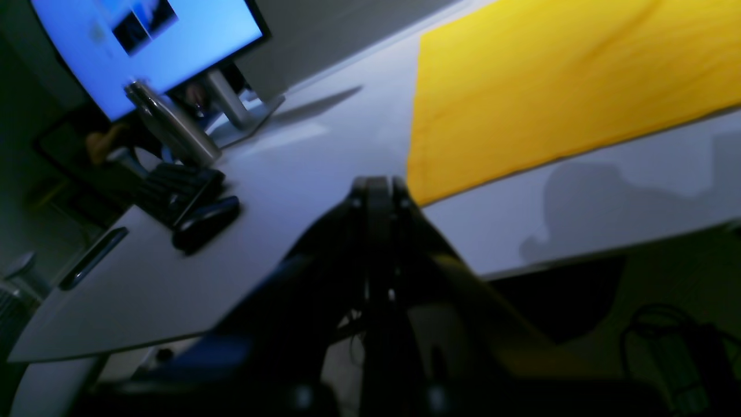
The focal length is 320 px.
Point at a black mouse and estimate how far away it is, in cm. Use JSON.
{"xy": [215, 216], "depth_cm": 46.4}
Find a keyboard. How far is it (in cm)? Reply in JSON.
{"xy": [181, 187], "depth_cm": 61.7}
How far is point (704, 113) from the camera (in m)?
0.218
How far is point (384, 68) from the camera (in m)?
0.666
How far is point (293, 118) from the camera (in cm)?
73.3
